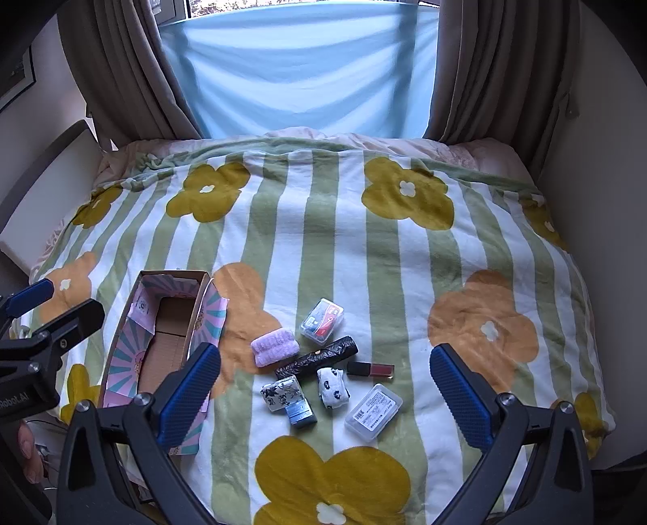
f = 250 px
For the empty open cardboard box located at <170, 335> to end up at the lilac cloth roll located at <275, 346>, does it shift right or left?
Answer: right
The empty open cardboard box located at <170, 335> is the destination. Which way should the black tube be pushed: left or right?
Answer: left
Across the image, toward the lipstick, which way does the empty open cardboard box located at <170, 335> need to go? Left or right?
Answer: right
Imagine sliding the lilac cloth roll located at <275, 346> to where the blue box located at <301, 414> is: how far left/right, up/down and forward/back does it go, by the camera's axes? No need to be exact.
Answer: right: 47 millimeters, down: 97 millimeters, back: 58 millimeters
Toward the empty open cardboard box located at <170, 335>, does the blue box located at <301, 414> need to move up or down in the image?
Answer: up
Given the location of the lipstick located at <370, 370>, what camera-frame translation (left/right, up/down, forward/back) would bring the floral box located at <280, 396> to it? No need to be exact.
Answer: right: 150 millimeters, up: 34 millimeters, forward: 35 millimeters
